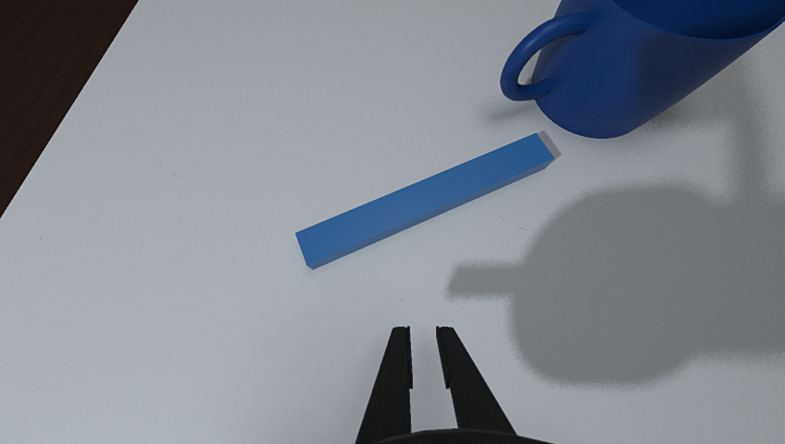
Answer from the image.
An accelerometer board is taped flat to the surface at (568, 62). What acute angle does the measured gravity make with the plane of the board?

4°.

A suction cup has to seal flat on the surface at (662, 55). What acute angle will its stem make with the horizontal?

0°.

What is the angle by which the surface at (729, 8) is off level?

88°.

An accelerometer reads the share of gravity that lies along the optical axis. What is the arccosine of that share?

19°.

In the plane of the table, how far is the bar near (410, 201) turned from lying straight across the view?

24°.

